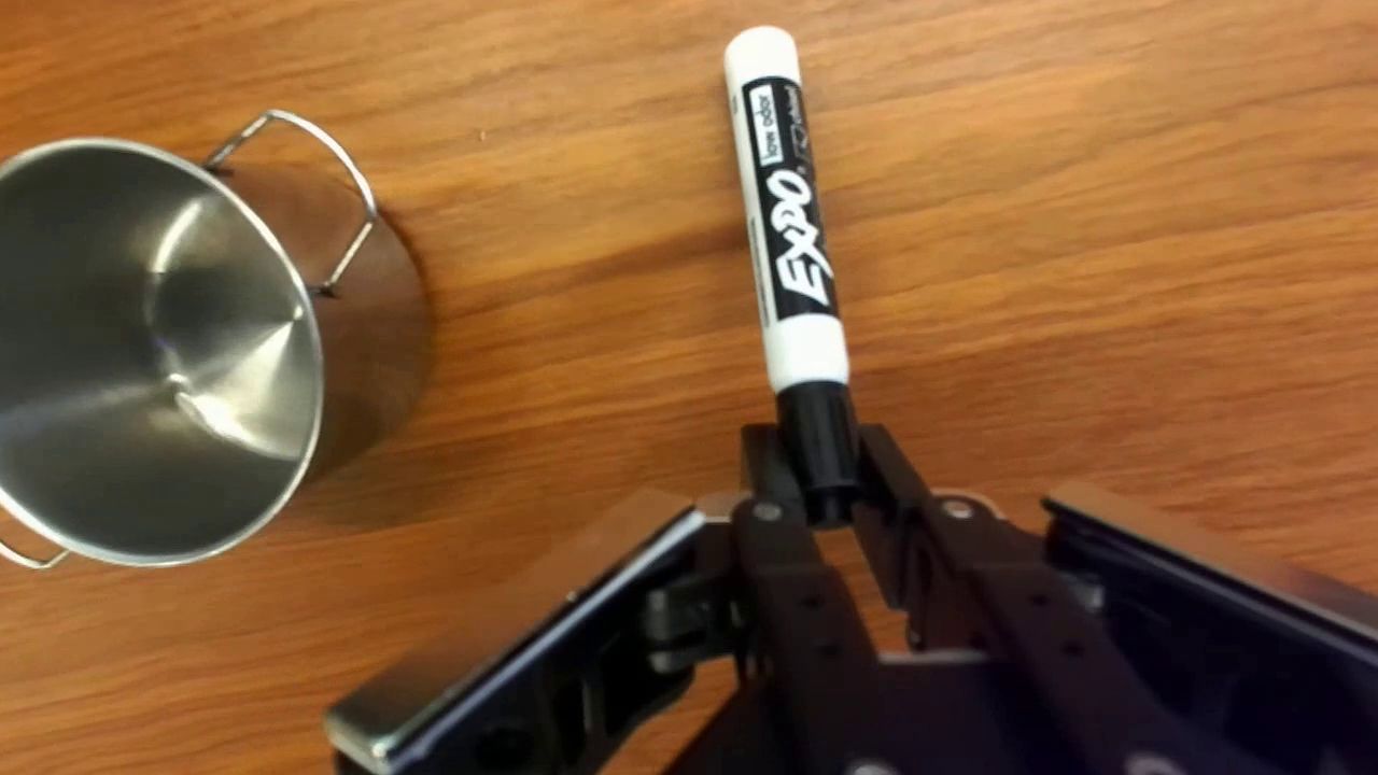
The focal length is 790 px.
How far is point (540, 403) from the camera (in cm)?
24.3
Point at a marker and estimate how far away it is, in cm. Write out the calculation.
Pixel: (797, 297)
Edges: (756, 281), (833, 270)
Apparent size = sqrt((833 - 756)^2 + (281 - 270)^2) = 78 px
Real size: about 1.7 cm
Distance = focal length * real size / apparent size = 790 * 1.7 / 78 = 17.2 cm
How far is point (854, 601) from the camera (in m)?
0.10
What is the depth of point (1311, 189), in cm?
20.7
